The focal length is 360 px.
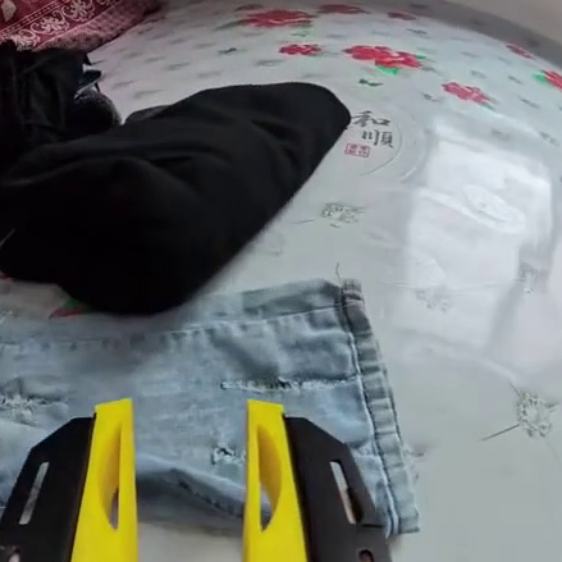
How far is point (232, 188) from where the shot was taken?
34.4 centimetres

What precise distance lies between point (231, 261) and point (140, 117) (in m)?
0.316

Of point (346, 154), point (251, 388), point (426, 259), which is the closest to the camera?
point (251, 388)

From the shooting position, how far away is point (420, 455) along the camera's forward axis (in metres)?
0.255

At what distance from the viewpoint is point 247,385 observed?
29.4 centimetres

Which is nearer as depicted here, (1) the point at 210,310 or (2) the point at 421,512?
(2) the point at 421,512

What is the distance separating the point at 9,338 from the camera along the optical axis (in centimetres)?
33.8

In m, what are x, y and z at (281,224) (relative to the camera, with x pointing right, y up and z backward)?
(0.001, 0.063, -0.421)

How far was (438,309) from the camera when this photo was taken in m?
0.343

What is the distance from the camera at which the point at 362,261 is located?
0.380m

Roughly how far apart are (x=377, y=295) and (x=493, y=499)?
0.202 m

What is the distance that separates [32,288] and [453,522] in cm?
50.5

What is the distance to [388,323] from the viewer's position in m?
0.332

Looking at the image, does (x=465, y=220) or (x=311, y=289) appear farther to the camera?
(x=465, y=220)

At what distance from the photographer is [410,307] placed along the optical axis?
1.127 feet

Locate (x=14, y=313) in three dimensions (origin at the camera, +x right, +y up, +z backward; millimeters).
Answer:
(-319, -18, -367)

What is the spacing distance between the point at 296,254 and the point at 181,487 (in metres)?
0.255

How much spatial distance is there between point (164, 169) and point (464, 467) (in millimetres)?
348

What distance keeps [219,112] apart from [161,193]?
0.204 m

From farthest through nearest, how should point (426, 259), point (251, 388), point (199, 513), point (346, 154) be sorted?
point (346, 154), point (426, 259), point (251, 388), point (199, 513)

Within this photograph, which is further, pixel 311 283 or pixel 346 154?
pixel 346 154

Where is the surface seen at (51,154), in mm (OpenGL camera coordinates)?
(-249, 170, -375)

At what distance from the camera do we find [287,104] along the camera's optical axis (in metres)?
0.493
